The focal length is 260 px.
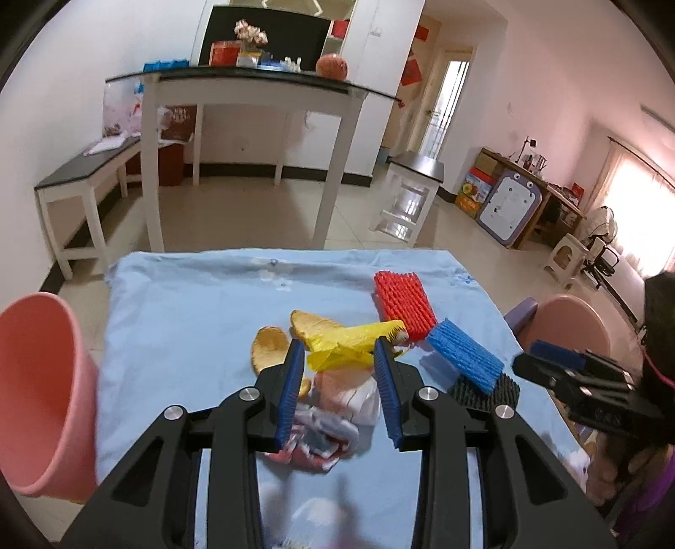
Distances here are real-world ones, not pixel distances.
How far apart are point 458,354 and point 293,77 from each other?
2.251 ft

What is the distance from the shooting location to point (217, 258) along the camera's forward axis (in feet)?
0.927

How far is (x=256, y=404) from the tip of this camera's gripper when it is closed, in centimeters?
6.5

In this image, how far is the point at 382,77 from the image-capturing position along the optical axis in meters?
1.547

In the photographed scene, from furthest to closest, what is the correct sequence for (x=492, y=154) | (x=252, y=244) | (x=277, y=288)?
1. (x=492, y=154)
2. (x=252, y=244)
3. (x=277, y=288)

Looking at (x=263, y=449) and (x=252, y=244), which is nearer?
(x=263, y=449)

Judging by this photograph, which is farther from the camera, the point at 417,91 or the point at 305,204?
the point at 417,91

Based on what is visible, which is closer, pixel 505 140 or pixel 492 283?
pixel 492 283

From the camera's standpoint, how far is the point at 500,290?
4.868 feet

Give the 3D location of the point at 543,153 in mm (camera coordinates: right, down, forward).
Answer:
(2743, -1689, 2367)

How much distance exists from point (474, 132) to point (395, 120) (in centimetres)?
121.9

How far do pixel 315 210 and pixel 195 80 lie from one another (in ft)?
3.884

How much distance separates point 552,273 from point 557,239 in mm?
1179

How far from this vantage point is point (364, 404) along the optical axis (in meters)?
0.171

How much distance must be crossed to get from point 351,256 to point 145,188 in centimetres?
68.6

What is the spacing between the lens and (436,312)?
32.3cm

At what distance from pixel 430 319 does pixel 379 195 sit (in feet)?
6.593

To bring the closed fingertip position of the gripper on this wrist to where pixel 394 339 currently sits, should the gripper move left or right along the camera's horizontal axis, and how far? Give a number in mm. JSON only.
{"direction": "right", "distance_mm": 46}

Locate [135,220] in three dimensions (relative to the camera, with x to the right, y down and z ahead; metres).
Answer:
(-1.116, -0.324, 1.077)

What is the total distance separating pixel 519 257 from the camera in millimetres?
2066

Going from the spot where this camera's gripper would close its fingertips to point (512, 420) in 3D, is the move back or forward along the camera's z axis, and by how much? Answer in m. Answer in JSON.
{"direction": "back", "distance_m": 0.074}

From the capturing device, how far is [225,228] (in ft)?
3.997

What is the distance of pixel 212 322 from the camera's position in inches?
9.18

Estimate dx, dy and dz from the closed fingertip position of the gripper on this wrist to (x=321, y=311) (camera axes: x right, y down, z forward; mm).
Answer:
(-19, 0, 154)

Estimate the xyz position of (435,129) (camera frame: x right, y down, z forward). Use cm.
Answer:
(124.5, -193.3, 280.0)

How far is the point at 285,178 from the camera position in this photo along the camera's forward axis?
1.888 metres

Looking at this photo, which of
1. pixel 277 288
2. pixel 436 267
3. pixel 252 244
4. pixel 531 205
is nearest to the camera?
pixel 277 288
